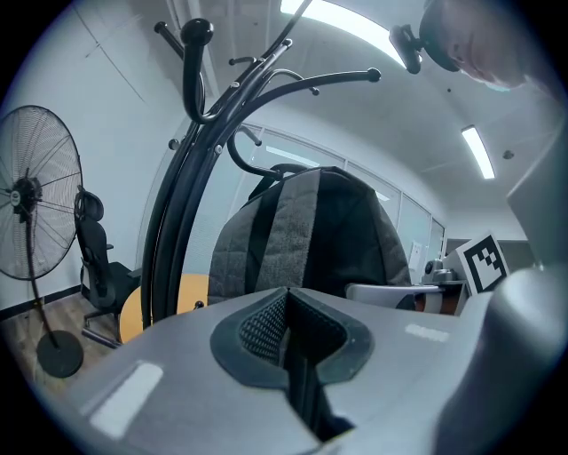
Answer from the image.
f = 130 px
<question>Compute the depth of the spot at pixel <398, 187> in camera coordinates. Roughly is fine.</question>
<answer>155 cm</answer>
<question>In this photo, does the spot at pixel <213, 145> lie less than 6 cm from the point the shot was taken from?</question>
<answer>no</answer>
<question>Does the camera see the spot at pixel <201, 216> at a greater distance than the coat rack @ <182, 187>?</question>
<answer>yes</answer>
